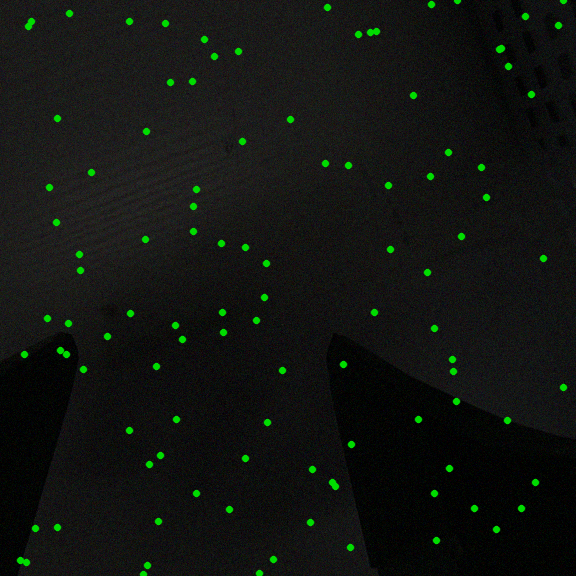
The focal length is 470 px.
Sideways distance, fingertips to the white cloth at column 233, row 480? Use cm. 1.1 to the right
